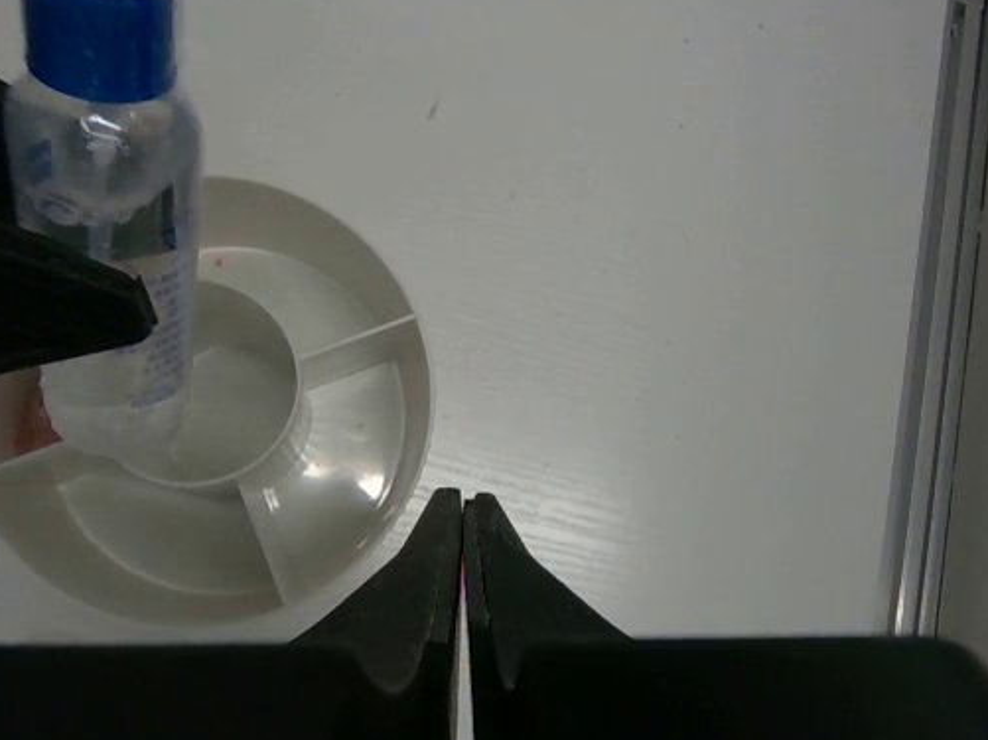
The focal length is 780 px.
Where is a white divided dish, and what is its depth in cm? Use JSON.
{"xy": [213, 531], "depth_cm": 31.1}
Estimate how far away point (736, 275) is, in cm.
39.4
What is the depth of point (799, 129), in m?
0.413
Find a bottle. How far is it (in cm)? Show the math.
Pixel: (99, 119)
Edge pixels: (14, 195), (198, 170)
Size in pixels = sqrt((198 - 14)**2 + (195 - 170)**2) = 186 px
Physical size ~ 3.1 cm
Distance from the camera = focal length * physical size / size in pixels = 780 * 3.1 / 186 = 13.0 cm
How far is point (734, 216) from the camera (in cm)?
39.9
